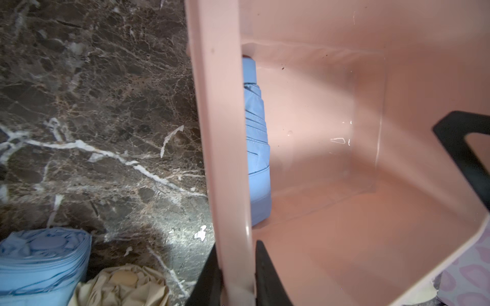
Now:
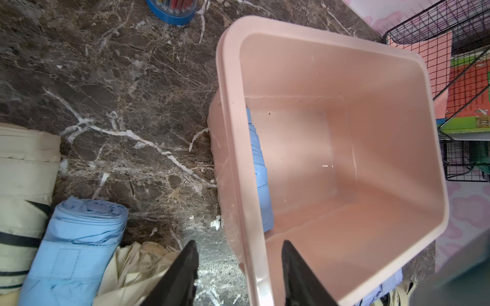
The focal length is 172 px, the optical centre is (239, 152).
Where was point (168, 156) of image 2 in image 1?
[135, 166]
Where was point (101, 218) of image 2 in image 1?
[46, 263]
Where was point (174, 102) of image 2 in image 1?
[135, 97]
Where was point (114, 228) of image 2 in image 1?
[67, 267]
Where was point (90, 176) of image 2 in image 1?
[39, 201]
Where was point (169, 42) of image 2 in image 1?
[116, 10]
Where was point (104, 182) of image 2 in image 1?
[58, 206]
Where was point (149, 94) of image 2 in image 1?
[98, 89]
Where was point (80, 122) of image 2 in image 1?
[11, 137]
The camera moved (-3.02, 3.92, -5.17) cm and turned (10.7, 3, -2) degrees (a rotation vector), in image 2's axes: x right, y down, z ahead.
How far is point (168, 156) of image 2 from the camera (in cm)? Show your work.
In image 1: (135, 166)
Lens distortion: small
With the camera's turn undone = (135, 166) rotated by (-10.7, -3, 2) degrees = (118, 196)
Parallax in x = 118 - 168 = -50 px
Pixels from centre = 118 - 239 = -121 px
Depth = (focal length * move right - pixels from centre * move ahead) / parallax = (172 * (-3.02) - (-121) * (-5.17)) / (-50) = (-519.44 - 625.57) / (-50) = -1145.01 / (-50) = 22.9 cm
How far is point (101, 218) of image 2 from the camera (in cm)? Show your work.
In image 1: (46, 263)
Lens distortion: small, but non-square pixels can throw off triangulation
Depth by eye: about 15.9 cm
